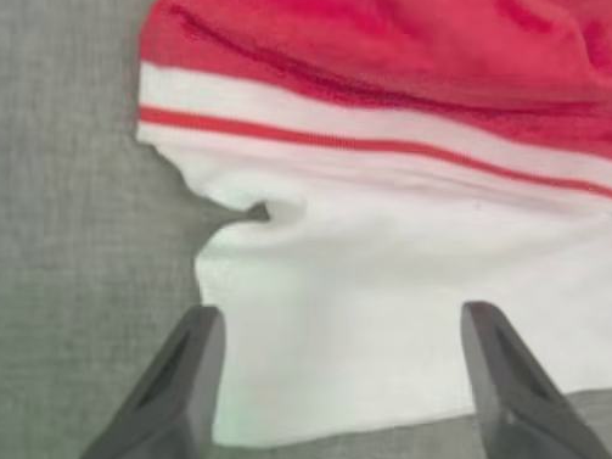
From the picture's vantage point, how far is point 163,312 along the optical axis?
141 mm

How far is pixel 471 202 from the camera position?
0.17 m

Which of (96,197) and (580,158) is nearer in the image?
(96,197)

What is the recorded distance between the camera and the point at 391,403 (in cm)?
15.6

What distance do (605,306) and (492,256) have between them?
0.05m

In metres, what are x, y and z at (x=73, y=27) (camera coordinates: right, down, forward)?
(-0.057, -0.049, 0.148)

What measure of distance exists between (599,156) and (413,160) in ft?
0.23

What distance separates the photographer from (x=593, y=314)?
0.18 meters

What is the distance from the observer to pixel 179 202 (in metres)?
0.15

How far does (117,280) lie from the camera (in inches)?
5.47

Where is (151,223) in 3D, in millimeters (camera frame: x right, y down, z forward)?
(-36, -1, 144)

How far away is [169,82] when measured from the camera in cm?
14.3

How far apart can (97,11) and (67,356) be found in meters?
0.08

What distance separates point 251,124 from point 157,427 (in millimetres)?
84

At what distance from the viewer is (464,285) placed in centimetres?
16.6

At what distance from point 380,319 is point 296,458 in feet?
0.13

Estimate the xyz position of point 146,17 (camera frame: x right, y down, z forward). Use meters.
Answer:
(-0.038, -0.051, 0.145)

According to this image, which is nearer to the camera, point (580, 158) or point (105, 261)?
point (105, 261)

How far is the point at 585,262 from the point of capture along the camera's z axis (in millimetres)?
181

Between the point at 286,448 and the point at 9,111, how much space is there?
0.10m
